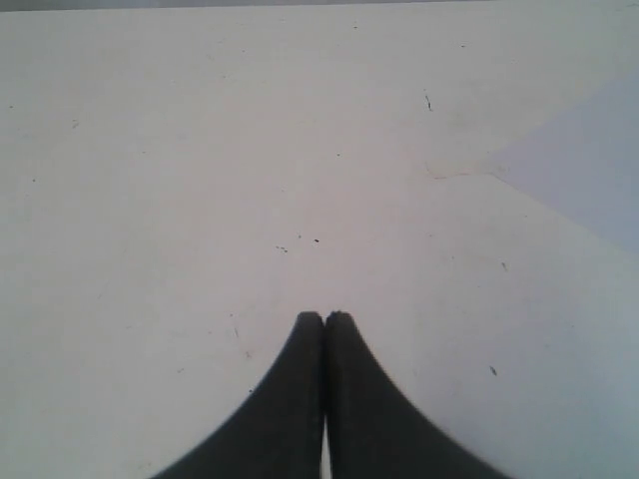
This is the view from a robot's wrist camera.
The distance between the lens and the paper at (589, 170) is 37.9 centimeters.
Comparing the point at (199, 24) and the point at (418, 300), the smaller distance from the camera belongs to the point at (418, 300).
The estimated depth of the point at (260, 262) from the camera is 32.0 centimeters.
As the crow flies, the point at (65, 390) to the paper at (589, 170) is 38.2 centimeters.
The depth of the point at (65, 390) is 26.2 centimeters.
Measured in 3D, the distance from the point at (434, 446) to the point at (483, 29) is 59.6 centimeters.
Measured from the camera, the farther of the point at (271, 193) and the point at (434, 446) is the point at (271, 193).
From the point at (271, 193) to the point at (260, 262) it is 7.3 centimeters.
